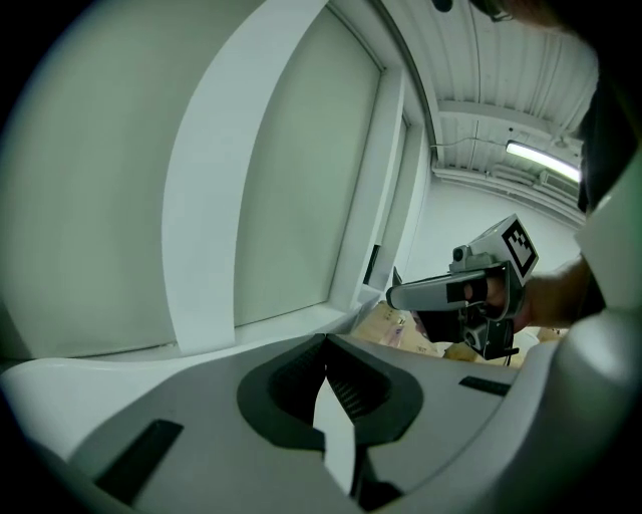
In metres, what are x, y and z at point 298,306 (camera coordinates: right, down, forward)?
(-0.186, 0.342, 1.061)

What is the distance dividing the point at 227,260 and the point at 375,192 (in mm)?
1018

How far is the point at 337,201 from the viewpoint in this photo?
100.6cm

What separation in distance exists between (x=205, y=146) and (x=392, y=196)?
1.956m

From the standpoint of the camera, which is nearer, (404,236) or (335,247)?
(335,247)

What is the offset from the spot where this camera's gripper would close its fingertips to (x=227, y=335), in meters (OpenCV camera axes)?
(-0.391, 0.249, 0.395)

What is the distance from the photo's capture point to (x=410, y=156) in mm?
1585

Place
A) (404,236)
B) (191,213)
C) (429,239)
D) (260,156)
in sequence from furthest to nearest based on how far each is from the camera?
1. (429,239)
2. (404,236)
3. (260,156)
4. (191,213)

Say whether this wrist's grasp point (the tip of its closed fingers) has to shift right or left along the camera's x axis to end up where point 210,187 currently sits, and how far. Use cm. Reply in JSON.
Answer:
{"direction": "left", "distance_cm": 31.6}

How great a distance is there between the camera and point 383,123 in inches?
36.03

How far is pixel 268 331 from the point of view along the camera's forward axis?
2.609 ft

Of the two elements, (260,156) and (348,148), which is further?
(348,148)

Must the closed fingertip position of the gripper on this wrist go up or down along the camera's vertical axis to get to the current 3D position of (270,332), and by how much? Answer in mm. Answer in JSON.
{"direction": "down", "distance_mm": 365}

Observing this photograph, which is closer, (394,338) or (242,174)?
(242,174)

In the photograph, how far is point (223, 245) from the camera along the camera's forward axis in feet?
1.359

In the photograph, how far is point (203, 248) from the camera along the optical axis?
1.214 feet

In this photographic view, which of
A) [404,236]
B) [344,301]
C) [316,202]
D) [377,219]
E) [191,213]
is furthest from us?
[404,236]

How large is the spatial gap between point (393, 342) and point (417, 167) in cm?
200.2

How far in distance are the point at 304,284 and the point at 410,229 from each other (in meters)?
1.823

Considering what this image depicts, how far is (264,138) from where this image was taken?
529mm

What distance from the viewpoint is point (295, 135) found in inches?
24.40

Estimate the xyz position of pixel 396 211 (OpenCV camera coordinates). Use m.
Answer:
(0.916, -0.609, 1.773)

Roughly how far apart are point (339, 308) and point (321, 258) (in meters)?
0.477

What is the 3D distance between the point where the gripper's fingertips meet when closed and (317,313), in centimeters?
106.8

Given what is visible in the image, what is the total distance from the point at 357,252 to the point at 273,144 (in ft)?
2.857

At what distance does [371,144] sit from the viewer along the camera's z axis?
0.993 meters

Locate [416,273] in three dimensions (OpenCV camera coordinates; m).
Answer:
(1.966, 0.302, 2.940)
